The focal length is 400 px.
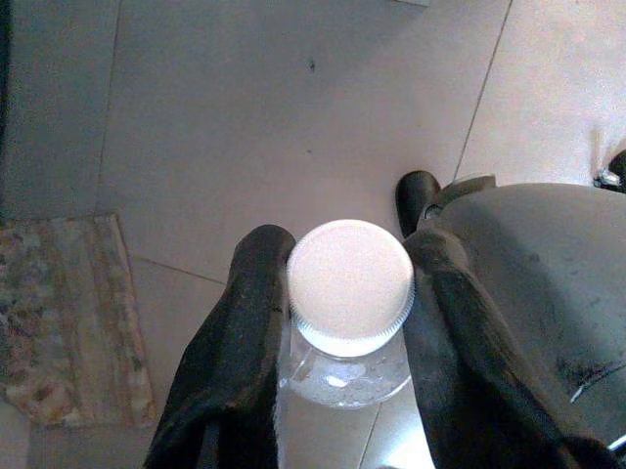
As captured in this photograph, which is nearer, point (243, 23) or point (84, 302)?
point (243, 23)

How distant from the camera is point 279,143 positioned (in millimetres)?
636

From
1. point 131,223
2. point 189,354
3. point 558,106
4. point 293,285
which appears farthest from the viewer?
point 131,223

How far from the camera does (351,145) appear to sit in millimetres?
622

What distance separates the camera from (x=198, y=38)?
623 mm

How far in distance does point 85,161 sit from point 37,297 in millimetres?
279

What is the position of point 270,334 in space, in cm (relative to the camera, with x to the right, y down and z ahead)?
(-0.8, 1.6, 6.3)

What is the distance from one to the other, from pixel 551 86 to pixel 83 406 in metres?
0.994

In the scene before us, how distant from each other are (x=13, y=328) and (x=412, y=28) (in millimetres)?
892

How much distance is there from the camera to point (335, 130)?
62.1 centimetres

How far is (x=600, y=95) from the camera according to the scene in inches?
22.00

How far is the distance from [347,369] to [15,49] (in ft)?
2.755

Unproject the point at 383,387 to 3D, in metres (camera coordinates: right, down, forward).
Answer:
(0.017, 0.041, 0.105)

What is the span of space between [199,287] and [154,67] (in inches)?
14.83

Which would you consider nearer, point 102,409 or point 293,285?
point 293,285

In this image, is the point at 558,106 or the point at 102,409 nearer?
the point at 558,106

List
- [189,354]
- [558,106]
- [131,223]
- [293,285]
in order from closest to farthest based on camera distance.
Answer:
1. [189,354]
2. [293,285]
3. [558,106]
4. [131,223]

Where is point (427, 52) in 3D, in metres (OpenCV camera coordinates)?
(0.161, -0.267, 0.584)

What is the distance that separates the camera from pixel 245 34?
612mm

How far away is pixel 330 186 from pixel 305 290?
55.6cm

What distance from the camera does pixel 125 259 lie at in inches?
28.08

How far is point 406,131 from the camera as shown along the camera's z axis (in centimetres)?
60.8

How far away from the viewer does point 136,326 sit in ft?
2.418
